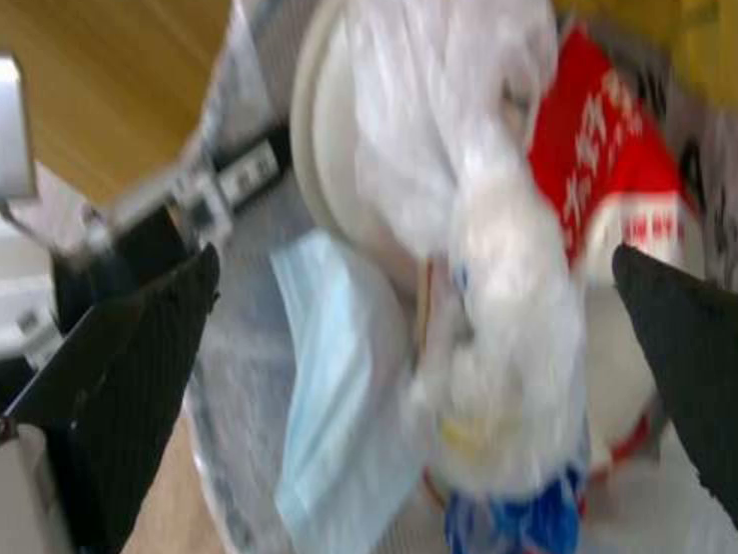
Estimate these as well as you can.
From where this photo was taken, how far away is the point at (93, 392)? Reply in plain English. Somewhere near 3.0 inches.
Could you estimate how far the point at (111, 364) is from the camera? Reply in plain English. Estimated at 3.1 inches.
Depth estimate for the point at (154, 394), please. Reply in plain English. Close to 3.6 inches.
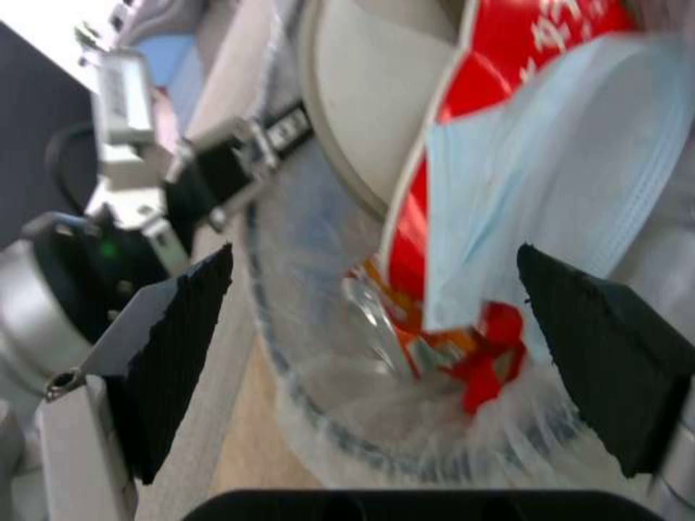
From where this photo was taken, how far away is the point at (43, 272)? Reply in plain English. Somewhere near 6.5 inches.
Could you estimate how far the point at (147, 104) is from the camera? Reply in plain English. Estimated at 7.0 inches.
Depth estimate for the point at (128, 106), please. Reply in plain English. Close to 6.8 inches.
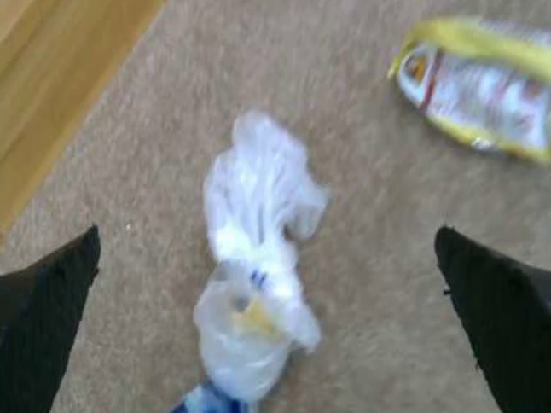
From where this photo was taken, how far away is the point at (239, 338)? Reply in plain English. Somewhere near 8.5 inches.
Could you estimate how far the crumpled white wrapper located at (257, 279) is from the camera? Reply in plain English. Estimated at 8.8 inches.
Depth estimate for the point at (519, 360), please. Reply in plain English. Close to 3.7 inches.
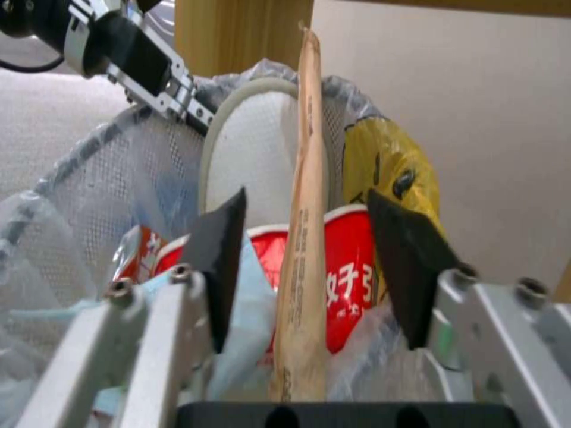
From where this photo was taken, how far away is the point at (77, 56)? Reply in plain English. Somewhere near 8.1 inches.
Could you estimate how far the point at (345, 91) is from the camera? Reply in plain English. Estimated at 7.1 inches.
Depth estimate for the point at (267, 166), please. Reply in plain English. Close to 6.9 inches.
